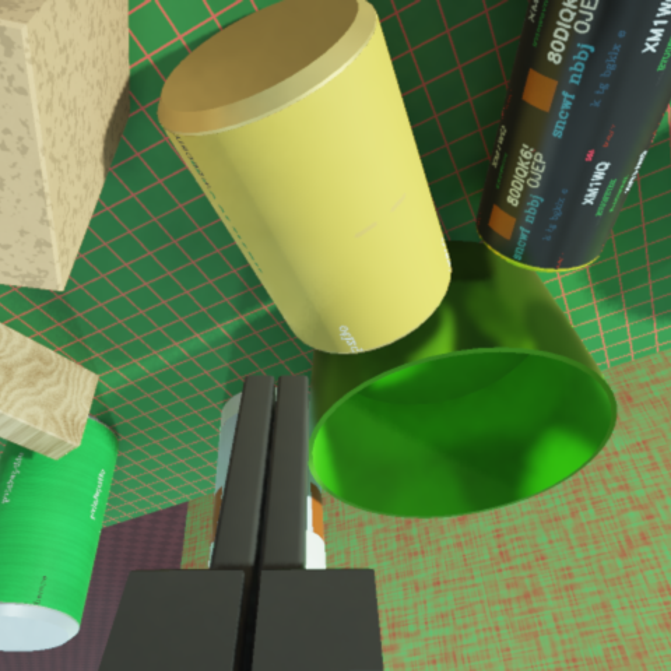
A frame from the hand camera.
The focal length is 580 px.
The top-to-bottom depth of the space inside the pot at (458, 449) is 7.3 cm.
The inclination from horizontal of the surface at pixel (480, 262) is 83°.
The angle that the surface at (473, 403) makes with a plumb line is 7°.
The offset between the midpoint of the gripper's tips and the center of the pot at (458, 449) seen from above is 14.4 cm.
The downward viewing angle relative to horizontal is 43°.
